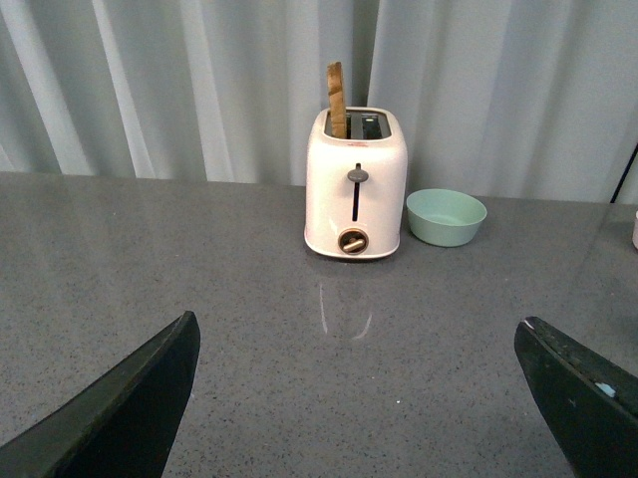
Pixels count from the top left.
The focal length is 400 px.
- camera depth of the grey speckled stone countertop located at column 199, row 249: 23 inches.
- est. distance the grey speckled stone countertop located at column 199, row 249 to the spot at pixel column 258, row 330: 8 inches.
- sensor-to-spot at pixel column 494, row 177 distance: 29 inches.
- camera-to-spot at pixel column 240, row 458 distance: 12 inches.
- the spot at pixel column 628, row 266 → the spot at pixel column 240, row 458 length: 23 inches.
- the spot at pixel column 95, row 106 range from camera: 29 inches.
